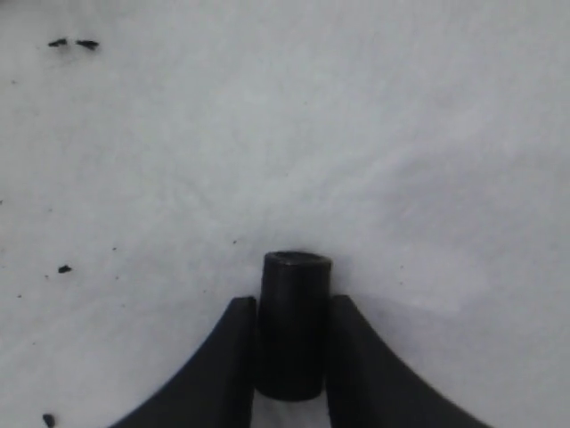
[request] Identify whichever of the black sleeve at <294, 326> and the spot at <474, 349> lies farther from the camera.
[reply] the spot at <474, 349>
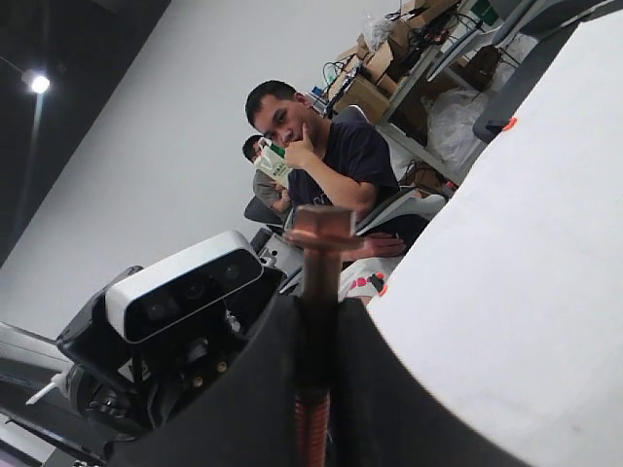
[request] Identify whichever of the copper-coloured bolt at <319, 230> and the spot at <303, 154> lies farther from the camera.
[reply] the spot at <303, 154>
